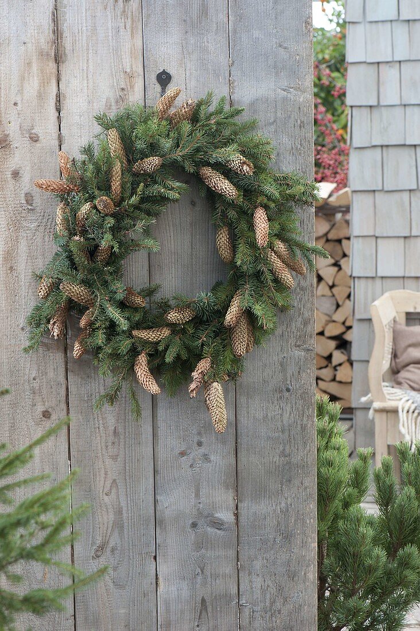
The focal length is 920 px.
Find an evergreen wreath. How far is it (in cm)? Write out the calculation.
Position in the image: (124, 229)
Endpoints: (133, 411), (210, 93)
Apparent span = √((210 - 133)² + (411 - 93)²) = 327 px
True span ≈ 70.6 cm
Distance from the camera = focal length × true span / apparent span = 920 × 70.6 / 327 = 198.6 cm
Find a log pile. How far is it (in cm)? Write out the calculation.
Position in the image: (334, 310)
Endpoints: (332, 215), (343, 407)
Apparent span = √((343 - 332)² + (407 - 215)²) = 192 px
True span ≈ 90.7 cm
Distance from the camera = focal length × true span / apparent span = 920 × 90.7 / 192 = 434.6 cm
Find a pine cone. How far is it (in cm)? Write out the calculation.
Position in the image: (216, 405)
Endpoints: (211, 383), (221, 433)
Apparent span = √((221 - 211)² + (433 - 383)²) = 51 px
True span ≈ 10.9 cm
Distance from the camera = focal length × true span / apparent span = 920 × 10.9 / 51 = 196.6 cm
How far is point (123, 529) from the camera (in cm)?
210.6
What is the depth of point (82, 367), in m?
2.092
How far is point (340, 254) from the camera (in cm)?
432.3
